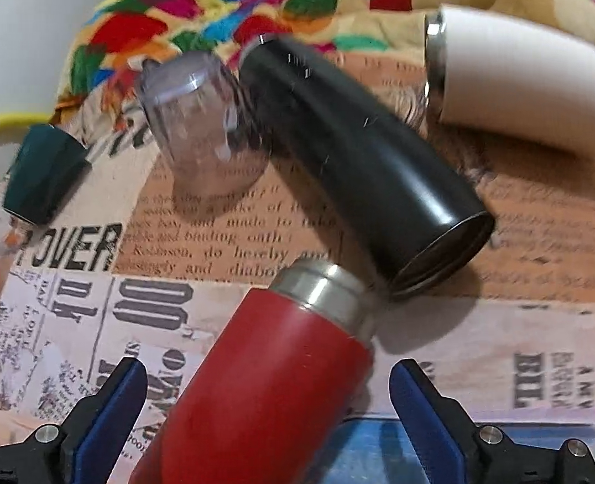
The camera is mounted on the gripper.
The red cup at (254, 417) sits 10 centimeters from the camera.
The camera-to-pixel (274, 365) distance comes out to 11 centimeters.
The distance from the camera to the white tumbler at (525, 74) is 15 centimeters.
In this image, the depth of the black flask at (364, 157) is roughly 15 centimeters.
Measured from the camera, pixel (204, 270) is 20 centimeters away.
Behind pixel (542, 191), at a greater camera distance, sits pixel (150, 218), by 5 centimeters.
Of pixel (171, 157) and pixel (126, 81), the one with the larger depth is pixel (126, 81).
